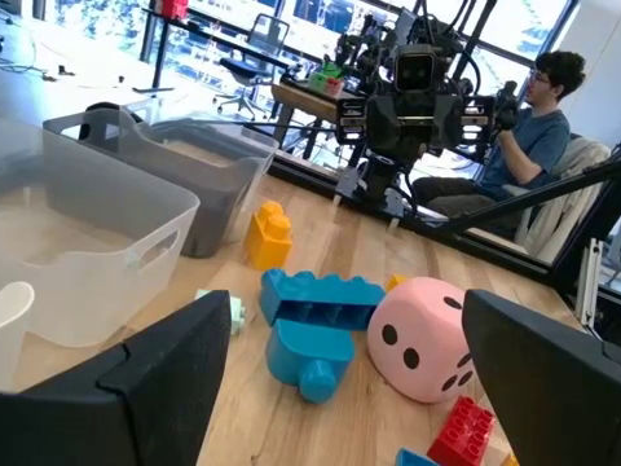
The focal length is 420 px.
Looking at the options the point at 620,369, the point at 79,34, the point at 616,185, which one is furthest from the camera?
the point at 79,34

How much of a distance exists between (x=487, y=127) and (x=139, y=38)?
185.70 inches

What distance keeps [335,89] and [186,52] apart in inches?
107.12

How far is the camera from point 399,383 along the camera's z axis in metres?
0.349

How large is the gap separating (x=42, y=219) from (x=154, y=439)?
40.9cm

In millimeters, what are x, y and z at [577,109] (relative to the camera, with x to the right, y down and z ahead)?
(2492, -1152, 3847)

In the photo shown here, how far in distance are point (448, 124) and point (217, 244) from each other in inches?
11.43

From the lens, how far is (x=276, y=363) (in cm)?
32.0

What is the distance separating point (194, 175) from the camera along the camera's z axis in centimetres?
48.3

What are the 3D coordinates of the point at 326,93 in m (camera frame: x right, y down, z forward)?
(0.083, -0.707, 2.135)

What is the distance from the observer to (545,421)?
0.246ft

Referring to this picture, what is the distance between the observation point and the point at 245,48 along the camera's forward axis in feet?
13.412

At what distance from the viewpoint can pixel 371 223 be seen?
71.8 cm

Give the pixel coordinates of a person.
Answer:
(534,123)

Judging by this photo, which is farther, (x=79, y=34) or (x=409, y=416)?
(x=79, y=34)

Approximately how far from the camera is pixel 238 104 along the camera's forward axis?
424.8 centimetres

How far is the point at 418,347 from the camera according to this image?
33.1 centimetres

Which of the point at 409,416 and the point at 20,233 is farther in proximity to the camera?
the point at 20,233
